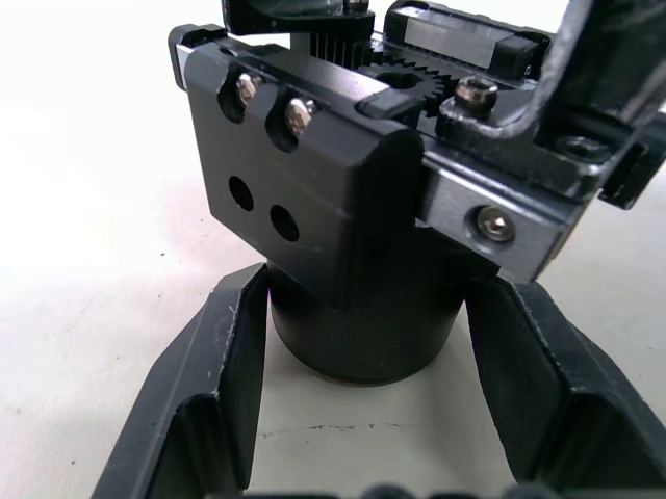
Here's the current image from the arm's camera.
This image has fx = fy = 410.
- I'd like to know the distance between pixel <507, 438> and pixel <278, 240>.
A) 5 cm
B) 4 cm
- A
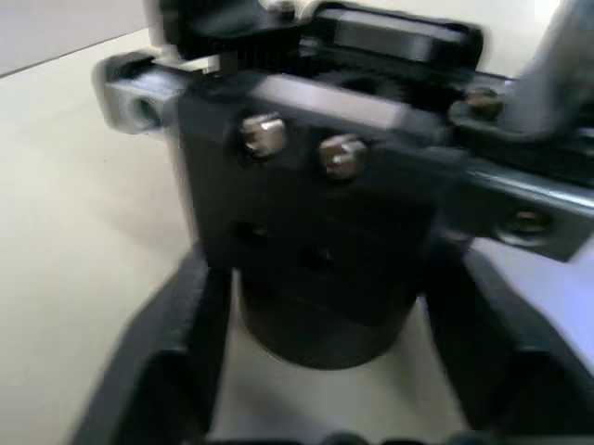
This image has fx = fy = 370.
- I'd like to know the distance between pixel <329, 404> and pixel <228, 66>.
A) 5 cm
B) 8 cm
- B
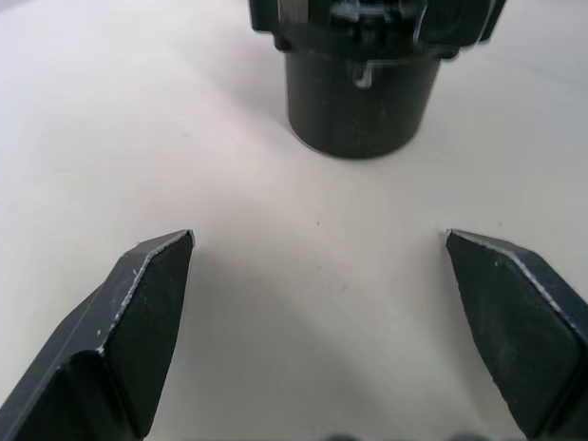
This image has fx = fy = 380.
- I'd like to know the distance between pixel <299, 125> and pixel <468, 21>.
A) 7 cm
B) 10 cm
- A
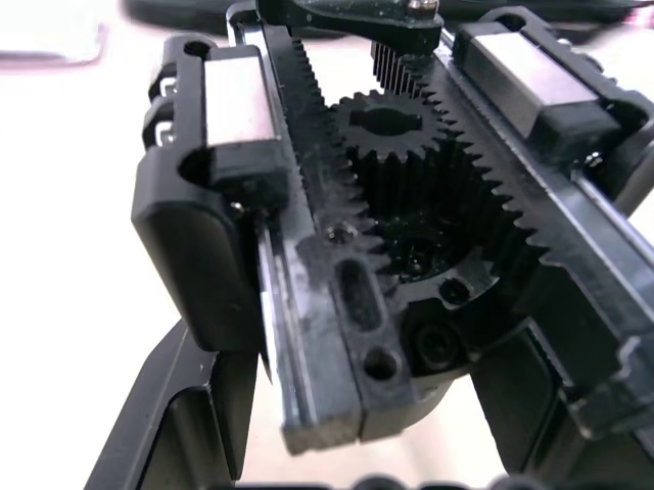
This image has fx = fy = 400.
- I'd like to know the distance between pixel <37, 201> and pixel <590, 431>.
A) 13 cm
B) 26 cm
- B
